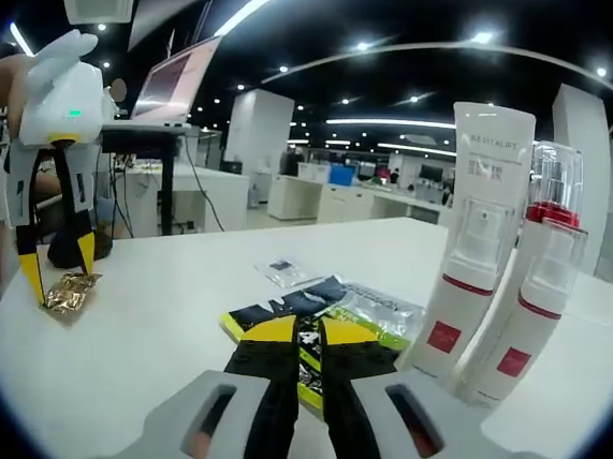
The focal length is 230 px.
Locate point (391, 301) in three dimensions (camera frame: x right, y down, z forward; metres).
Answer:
(0.098, 0.085, 0.241)

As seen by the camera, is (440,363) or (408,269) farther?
(408,269)

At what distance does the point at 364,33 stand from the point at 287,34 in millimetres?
1066

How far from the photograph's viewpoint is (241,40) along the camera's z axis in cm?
240.2

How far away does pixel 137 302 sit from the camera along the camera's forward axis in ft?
0.525

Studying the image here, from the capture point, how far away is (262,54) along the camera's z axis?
281.7cm

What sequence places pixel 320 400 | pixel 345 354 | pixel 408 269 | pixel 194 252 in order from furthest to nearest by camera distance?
pixel 408 269 → pixel 194 252 → pixel 320 400 → pixel 345 354

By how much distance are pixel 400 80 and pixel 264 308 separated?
4035mm

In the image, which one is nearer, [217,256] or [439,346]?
[439,346]

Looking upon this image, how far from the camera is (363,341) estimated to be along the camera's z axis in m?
0.088

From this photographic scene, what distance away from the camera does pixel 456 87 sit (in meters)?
2.403

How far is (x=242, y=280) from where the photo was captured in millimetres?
249

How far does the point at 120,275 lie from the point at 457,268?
0.300 meters

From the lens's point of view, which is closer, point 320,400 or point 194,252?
point 320,400

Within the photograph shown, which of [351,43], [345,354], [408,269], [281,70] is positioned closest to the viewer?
[345,354]

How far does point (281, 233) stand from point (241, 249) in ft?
0.409

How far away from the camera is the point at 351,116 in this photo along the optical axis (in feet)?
15.118

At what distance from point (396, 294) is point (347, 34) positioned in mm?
3188

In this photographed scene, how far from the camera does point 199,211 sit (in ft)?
5.996

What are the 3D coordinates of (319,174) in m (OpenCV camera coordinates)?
(0.182, -0.783, 3.154)

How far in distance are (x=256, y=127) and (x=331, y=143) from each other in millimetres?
1741

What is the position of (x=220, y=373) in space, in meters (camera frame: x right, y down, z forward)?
(-0.029, 0.050, 0.062)

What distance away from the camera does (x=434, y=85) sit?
2.654 m
